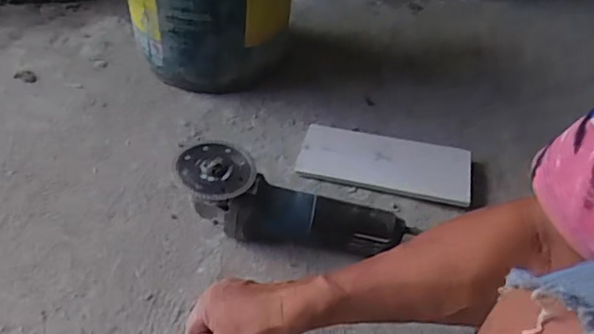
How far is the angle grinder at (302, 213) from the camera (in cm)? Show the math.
Edges: (178, 157), (392, 248)
Real span ≈ 28.7 cm
Span in the image = √((392 − 178)² + (248 − 157)²) = 233 px
Focal length ≈ 550 px
Depth = focal length × real span ÷ span in the image = 550 × 28.7 ÷ 233 = 67.7 cm
